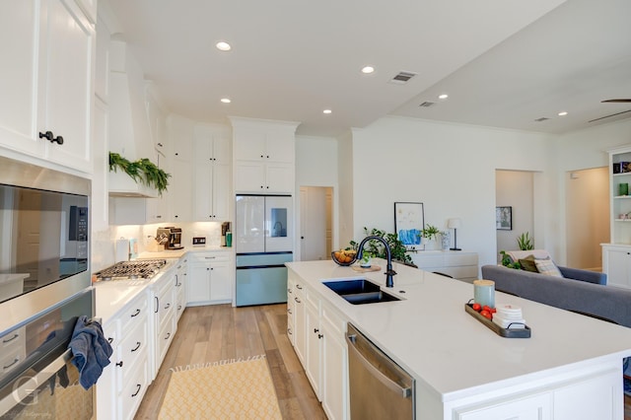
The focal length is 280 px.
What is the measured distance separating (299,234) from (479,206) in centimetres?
387

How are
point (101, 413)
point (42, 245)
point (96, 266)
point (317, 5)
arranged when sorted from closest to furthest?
point (42, 245), point (101, 413), point (317, 5), point (96, 266)

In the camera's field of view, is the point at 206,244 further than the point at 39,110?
Yes

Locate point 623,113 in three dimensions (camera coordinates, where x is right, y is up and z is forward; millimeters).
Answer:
(5516, 1721, 4969)

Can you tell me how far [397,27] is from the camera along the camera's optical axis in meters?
2.36

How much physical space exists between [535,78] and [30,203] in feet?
16.7

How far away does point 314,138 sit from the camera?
18.6 feet

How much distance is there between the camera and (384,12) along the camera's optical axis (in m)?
2.18

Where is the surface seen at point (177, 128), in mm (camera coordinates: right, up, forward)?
(-2249, 1330, 4539)

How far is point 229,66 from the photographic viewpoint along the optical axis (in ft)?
9.79

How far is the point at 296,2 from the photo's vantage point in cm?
209

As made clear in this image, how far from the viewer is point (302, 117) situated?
4535 mm

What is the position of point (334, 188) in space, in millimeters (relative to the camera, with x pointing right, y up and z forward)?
(405, 446, 5844)

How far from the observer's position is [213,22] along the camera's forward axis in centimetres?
231

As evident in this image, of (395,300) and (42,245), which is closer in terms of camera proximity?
(42,245)

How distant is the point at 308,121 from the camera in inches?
186

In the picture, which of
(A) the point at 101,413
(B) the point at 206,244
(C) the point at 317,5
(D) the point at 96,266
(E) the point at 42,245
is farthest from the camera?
(B) the point at 206,244

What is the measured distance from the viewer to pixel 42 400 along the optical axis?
0.95 metres

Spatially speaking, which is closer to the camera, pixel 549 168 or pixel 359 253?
pixel 359 253

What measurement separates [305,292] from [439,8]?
2.52 m

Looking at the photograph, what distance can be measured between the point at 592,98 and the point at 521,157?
1.96 metres

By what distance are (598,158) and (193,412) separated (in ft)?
26.7

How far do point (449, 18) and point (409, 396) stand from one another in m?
2.64
